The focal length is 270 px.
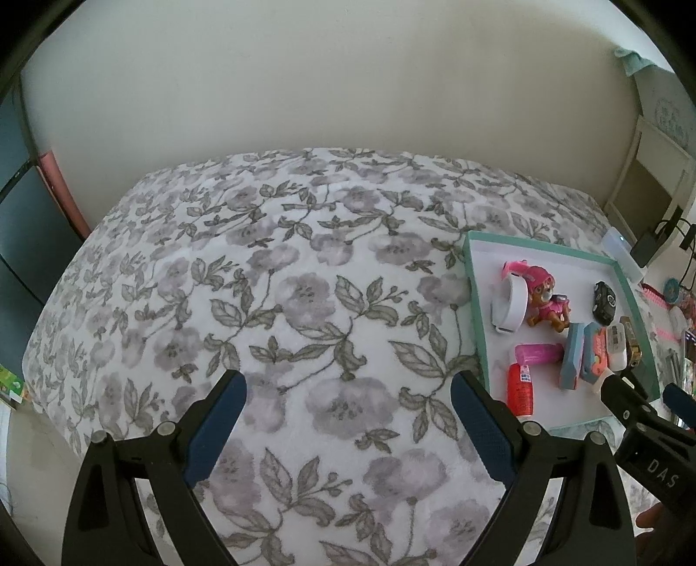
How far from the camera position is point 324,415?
8.68 inches

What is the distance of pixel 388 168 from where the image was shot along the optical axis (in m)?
0.444

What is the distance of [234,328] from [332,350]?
0.371ft

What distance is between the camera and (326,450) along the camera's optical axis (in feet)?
0.662

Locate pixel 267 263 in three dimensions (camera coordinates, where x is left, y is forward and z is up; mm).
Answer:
(101, 328, 46)

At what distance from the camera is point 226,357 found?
25.7cm

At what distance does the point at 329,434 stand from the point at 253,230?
0.291 metres

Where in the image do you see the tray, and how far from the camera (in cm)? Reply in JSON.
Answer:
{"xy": [474, 305], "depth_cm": 25.6}

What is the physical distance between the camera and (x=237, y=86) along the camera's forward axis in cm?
43.9

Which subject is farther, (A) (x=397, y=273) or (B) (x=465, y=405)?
(A) (x=397, y=273)

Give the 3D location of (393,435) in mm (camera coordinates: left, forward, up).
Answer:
(-39, 206, -116)

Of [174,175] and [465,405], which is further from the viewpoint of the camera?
[174,175]

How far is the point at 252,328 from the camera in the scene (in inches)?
10.84

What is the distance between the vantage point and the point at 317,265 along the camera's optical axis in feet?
1.047

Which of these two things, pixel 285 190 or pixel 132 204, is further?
pixel 132 204

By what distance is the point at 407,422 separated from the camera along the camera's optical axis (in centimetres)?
21.2

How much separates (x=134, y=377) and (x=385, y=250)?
1.170 feet

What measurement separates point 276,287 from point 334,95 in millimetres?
446
